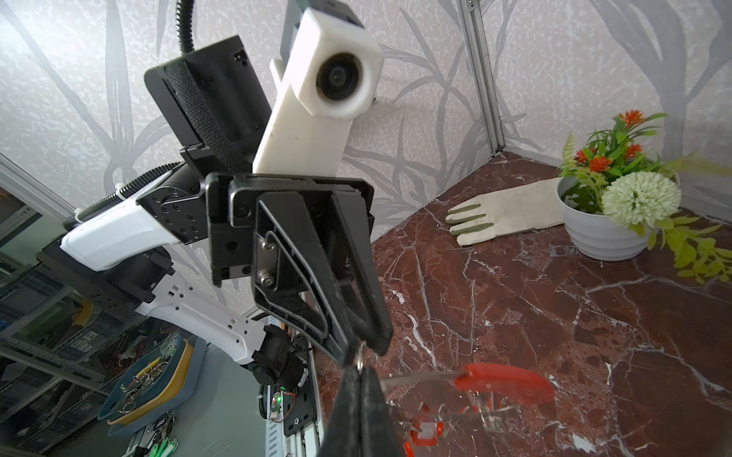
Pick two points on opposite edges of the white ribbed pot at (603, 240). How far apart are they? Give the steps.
True size ≈ 13.7 cm
Opposite edges: (559, 200), (633, 256)
Size in the image = √((633 − 559)² + (256 − 200)²) = 93 px
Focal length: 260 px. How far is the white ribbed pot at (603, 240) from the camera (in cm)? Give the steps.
Distance = focal length × true size ÷ size in the image = 260 × 13.7 ÷ 93 = 38.3 cm
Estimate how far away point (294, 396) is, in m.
0.534
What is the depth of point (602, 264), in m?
0.426
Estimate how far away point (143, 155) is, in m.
0.586
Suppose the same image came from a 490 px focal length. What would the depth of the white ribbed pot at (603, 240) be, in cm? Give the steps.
Distance = focal length × true size ÷ size in the image = 490 × 13.7 ÷ 93 = 72.2 cm
